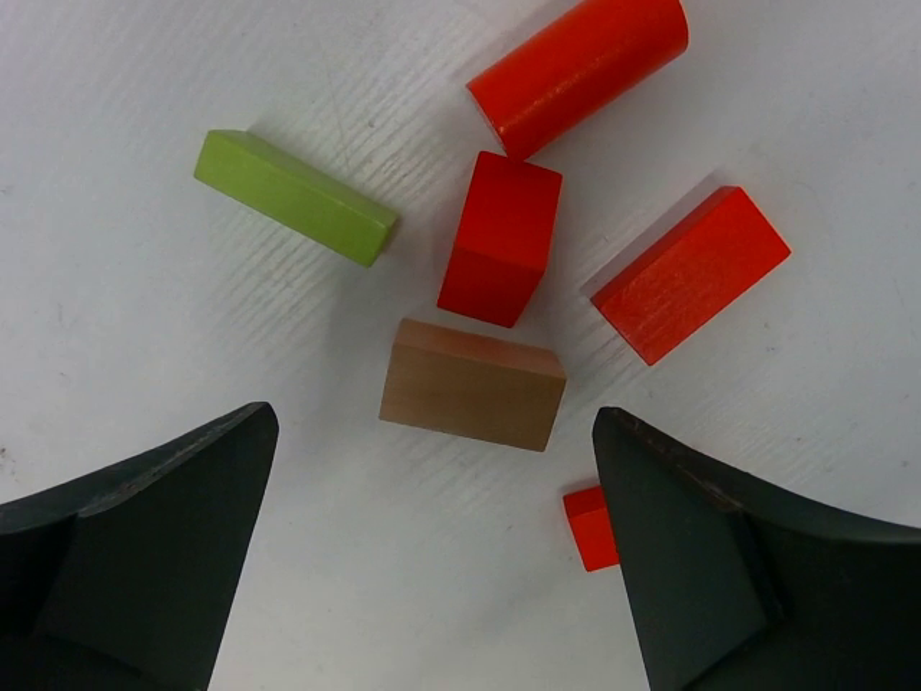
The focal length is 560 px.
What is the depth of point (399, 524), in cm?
20.2
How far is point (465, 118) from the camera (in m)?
0.155
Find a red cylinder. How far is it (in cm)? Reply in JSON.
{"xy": [579, 75], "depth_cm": 13.2}
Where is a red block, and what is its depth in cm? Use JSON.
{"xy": [500, 238], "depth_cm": 14.8}
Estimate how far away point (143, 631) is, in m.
0.088
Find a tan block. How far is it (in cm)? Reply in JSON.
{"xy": [472, 385], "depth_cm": 15.6}
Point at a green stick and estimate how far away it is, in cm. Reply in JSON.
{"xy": [294, 195], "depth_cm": 13.9}
